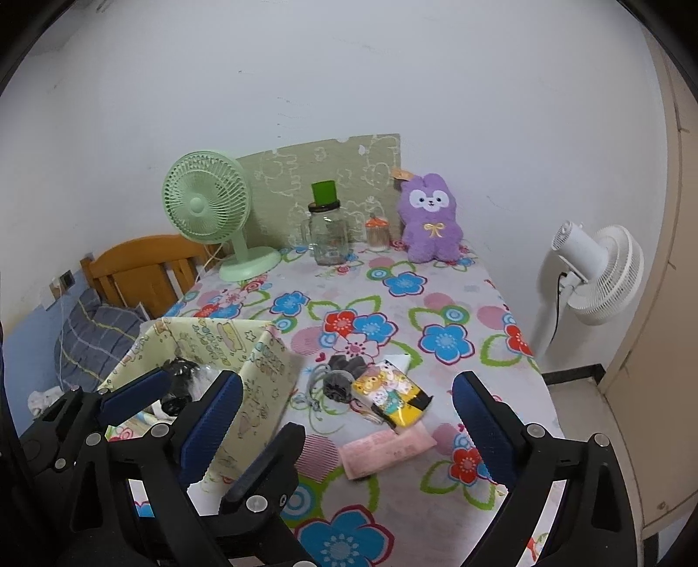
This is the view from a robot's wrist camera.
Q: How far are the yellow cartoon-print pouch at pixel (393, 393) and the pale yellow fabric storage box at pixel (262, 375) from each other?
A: 13 centimetres.
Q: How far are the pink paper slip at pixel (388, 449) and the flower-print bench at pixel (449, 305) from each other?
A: 27 centimetres.
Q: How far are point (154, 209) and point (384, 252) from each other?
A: 79 centimetres.
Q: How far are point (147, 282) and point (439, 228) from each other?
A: 105 centimetres.
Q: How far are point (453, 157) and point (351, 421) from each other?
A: 62 centimetres.
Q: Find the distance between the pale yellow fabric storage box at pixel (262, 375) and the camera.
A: 25 centimetres.
